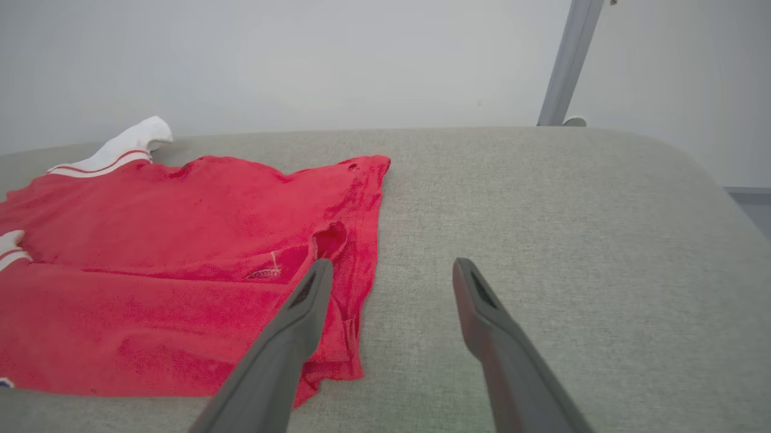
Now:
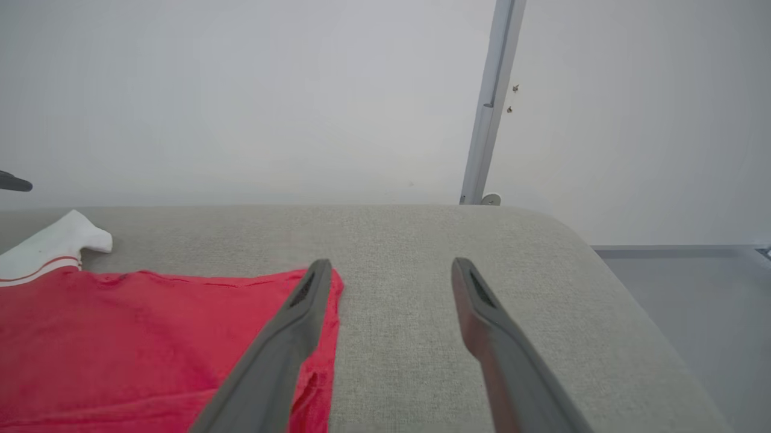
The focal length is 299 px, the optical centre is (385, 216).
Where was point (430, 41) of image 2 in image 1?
out of view
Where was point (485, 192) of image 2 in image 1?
[568, 116]
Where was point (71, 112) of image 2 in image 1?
[107, 34]
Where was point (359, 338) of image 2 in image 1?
[423, 282]
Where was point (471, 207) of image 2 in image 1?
[558, 128]
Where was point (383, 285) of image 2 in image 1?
[451, 221]
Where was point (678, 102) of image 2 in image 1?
out of view
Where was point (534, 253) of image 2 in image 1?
[647, 186]
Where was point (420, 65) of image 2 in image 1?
out of view
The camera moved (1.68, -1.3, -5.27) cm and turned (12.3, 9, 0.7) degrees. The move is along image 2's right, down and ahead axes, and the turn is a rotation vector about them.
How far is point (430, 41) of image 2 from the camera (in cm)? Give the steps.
Match in image 1: out of view, so can't triangulate
Depth by eye ≈ 45.3 cm
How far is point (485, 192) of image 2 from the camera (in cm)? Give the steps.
Match in image 1: (568, 116)
Lens distortion: small
With the camera's turn undone = (568, 116) rotated by (-12.3, -9, -0.7) degrees = (502, 187)
Disparity in x = 502 - 485 = 17 px
Pixels from centre = 502 - 385 = 117 px
Depth = (focal length * move right - pixels from centre * move ahead) / disparity = (299 * 1.68 - 117 * (-5.27)) / 17 = (502.32 - (-616.59)) / 17 = 1118.91 / 17 = 65.8 cm
